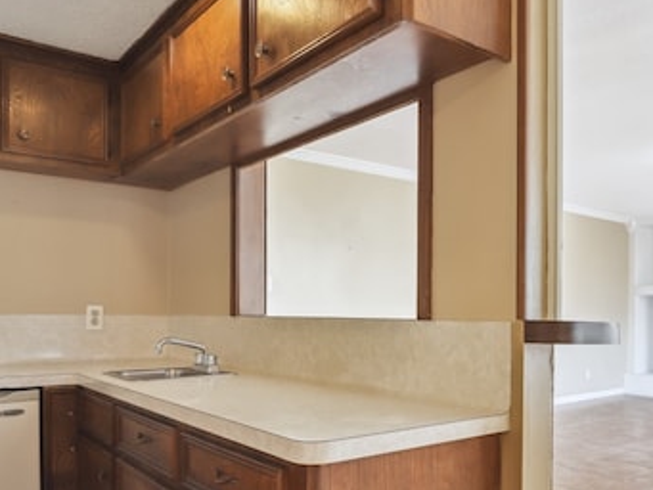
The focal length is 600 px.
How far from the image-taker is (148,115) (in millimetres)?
2629

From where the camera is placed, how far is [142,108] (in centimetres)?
269

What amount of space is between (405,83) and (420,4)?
385 mm

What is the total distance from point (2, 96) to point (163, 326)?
1234mm

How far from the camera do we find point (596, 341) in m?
1.29

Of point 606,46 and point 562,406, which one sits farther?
point 562,406

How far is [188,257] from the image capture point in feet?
10.1

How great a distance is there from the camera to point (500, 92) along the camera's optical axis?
145cm

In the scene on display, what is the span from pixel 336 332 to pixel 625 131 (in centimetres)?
336

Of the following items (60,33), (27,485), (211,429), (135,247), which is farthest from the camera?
(135,247)

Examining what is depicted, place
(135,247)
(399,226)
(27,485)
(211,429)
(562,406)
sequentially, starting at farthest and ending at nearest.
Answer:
1. (562,406)
2. (399,226)
3. (135,247)
4. (27,485)
5. (211,429)

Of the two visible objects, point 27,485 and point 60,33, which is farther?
point 60,33

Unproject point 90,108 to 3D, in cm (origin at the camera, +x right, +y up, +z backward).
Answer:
(-105, 61, -291)

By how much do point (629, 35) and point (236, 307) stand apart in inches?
88.5

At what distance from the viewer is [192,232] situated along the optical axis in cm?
304

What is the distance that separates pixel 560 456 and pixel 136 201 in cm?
359

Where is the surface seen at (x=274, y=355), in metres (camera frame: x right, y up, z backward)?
(-0.19, -0.42, -2.28)

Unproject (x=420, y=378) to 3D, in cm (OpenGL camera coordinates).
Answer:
(26, -36, -157)

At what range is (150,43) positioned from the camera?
2.63 meters

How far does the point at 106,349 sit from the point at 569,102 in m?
3.05

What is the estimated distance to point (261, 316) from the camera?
248 centimetres

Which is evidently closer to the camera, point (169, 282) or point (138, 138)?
point (138, 138)

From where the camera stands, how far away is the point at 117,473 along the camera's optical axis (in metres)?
1.96
